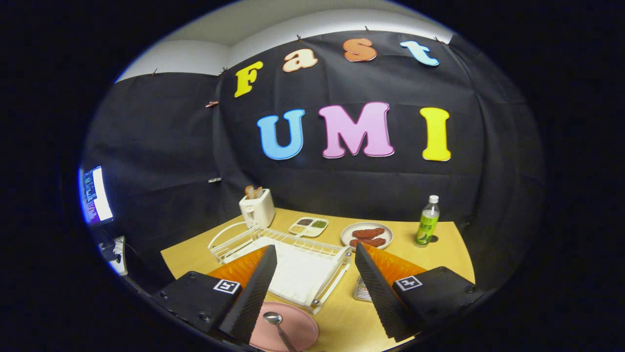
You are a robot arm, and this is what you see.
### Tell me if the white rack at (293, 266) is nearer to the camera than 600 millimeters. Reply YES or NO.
YES

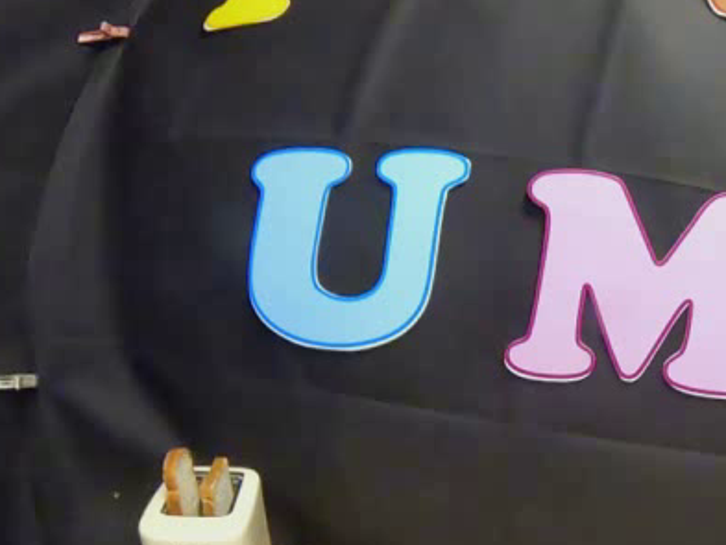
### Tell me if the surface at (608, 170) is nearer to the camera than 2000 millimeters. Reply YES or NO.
YES

